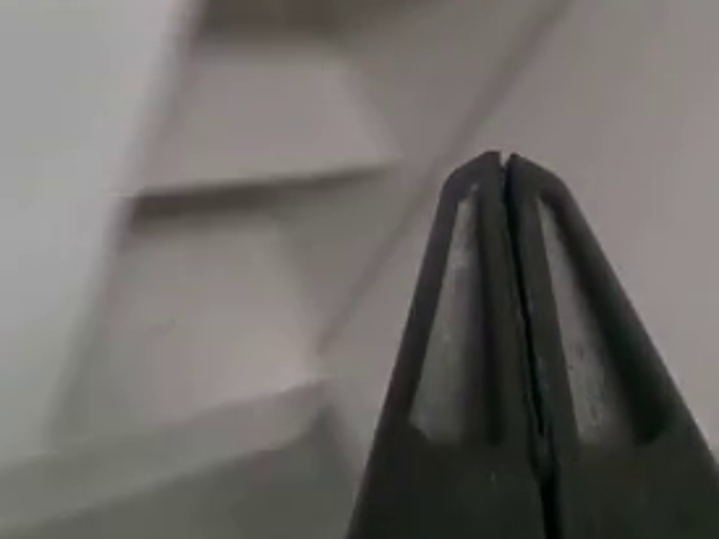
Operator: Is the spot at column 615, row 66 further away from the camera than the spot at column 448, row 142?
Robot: no
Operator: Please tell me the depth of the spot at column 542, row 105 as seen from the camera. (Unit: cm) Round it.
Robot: 58
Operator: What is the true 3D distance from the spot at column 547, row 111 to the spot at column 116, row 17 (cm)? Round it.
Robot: 32
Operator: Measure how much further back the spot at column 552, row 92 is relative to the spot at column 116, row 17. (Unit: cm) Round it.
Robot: 20
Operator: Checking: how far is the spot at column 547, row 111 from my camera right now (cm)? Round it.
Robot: 58
